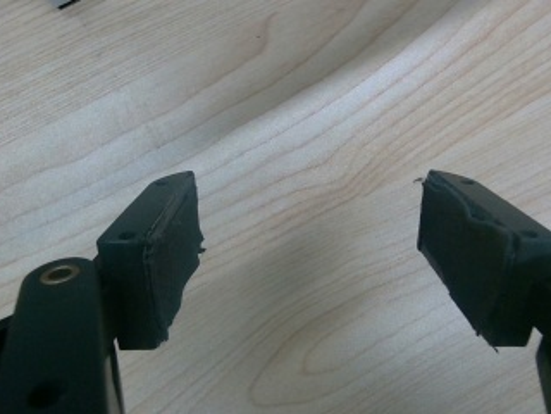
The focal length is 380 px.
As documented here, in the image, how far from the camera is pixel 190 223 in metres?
0.098

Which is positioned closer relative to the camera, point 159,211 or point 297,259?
point 159,211

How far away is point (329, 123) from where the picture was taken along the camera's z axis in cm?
14.8

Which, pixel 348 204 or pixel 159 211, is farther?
pixel 348 204

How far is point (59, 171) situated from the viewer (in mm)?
148

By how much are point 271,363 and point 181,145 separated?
8.9cm

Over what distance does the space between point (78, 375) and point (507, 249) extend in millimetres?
76

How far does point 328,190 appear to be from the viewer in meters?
0.144

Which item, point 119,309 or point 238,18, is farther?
point 238,18

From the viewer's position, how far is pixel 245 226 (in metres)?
0.142

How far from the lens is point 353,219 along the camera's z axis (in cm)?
14.1

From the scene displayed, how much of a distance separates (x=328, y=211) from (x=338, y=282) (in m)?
0.027

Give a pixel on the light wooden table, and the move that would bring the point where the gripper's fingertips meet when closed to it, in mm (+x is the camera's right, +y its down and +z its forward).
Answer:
(309,111), offset (6, -34, 42)

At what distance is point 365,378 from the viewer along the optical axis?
0.132 m

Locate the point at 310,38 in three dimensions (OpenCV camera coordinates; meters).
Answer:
(0.015, -0.070, 0.155)

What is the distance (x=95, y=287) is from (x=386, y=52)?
13.9 cm

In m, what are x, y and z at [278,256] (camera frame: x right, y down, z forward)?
(0.001, 0.018, 0.140)

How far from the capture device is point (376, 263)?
0.454ft
